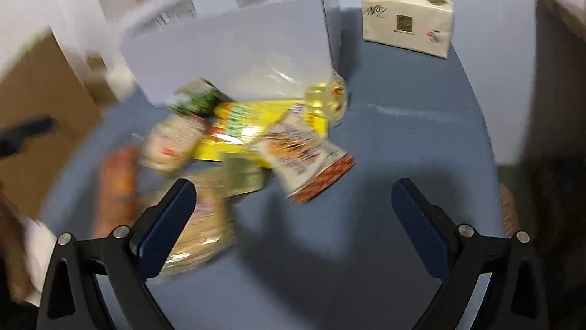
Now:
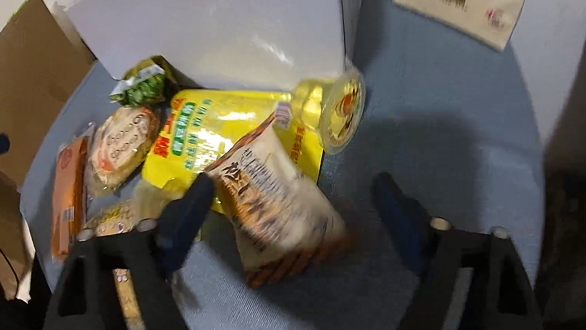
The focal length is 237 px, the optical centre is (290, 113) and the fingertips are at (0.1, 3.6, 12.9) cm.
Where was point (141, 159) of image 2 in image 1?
[198, 148]
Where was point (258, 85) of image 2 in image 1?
[277, 97]
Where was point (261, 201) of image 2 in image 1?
[296, 143]
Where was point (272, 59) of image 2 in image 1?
[284, 80]
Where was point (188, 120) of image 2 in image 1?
[239, 116]
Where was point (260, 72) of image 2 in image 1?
[278, 89]
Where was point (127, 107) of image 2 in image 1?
[181, 115]
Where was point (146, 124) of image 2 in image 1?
[200, 125]
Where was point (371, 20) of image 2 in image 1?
[349, 51]
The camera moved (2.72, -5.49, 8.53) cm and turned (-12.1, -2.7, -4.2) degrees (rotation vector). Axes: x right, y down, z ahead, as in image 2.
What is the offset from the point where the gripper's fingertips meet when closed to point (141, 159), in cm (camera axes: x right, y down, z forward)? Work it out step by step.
Match in image 1: (198, 148)
Lens distortion: too large to triangulate
Estimated depth ≈ 15.2 cm
Right of the camera ≈ -11.3 cm
Down from the camera ≈ 3.5 cm
From the fingertips = (right, down, depth) - fingertips = (-11.3, 3.5, 15.2) - (0.1, 3.6, 12.9) = (-11.4, -0.1, 2.3) cm
Between the fingers? no
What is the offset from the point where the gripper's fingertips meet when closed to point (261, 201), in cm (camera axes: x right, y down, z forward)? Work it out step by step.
Match in image 1: (296, 143)
Lens distortion: small
Corrected for the turn = (296, 143) rotated by (12.1, 2.7, 4.2) degrees = (307, 94)
Shift in y = 94 - 201 = -107 px
Pixels from centre = 94 - 113 = -19 px
Depth = (focal length × move down - pixels from centre × move ahead) / shift = (237 × (-5.49) - (-19) × 8.53) / (-107) = (-1301.13 - (-162.07)) / (-107) = -1139.06 / (-107) = 10.6 cm
Right of the camera ≈ -1.4 cm
Down from the camera ≈ 4.2 cm
From the fingertips = (right, down, depth) - fingertips = (-1.4, 4.2, 10.6) - (0.1, 3.6, 12.9) = (-1.5, 0.6, -2.3) cm
Between the fingers? yes
